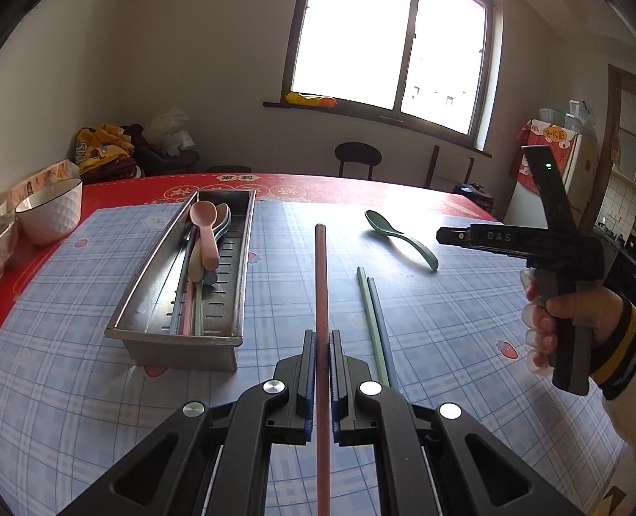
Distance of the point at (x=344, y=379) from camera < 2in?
no

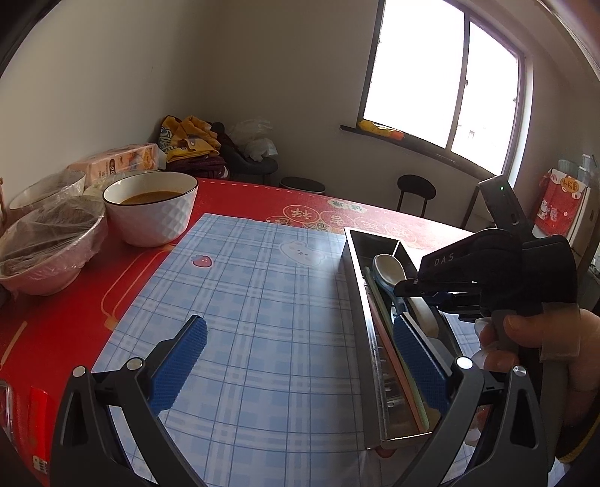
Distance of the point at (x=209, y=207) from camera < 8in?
no

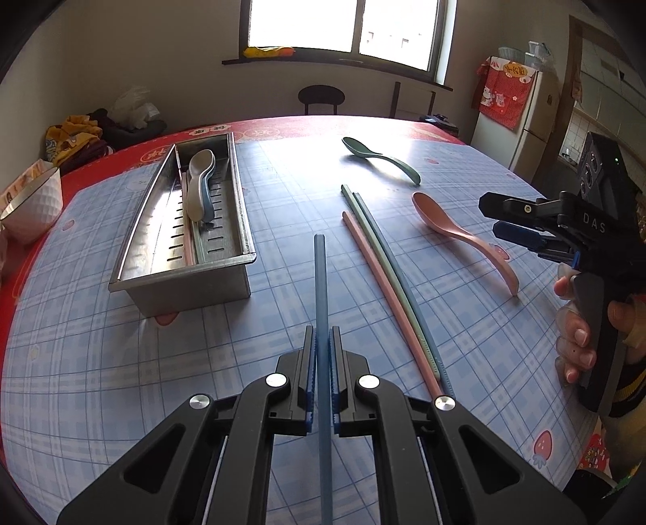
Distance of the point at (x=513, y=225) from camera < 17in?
yes

